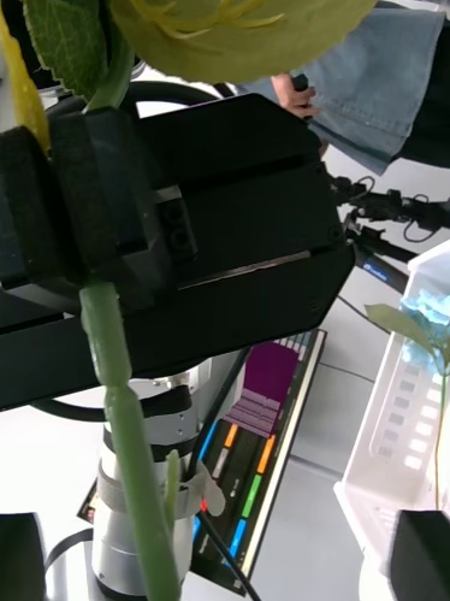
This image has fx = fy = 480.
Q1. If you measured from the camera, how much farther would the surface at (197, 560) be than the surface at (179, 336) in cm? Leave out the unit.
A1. 155.0

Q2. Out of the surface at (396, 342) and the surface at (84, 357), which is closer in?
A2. surface at (84, 357)

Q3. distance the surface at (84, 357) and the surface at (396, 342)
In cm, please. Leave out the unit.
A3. 65.7

